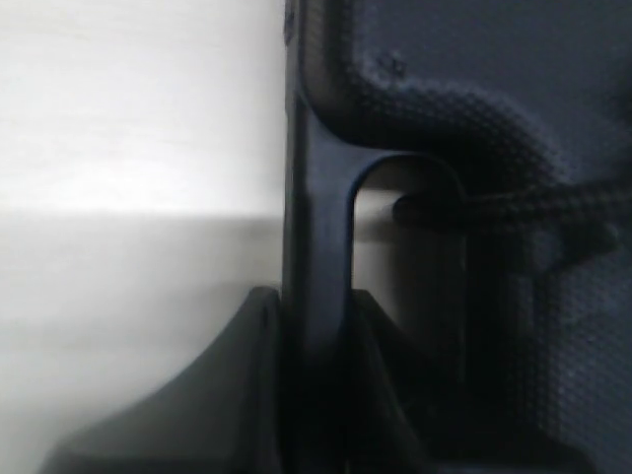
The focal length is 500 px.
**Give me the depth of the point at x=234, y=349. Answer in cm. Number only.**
8.7

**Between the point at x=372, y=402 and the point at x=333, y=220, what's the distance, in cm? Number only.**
4.4

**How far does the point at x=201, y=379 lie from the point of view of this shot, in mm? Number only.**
77

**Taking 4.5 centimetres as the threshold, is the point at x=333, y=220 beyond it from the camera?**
Yes.

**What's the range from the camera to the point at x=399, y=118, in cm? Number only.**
10.3

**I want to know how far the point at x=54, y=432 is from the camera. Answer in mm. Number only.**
144

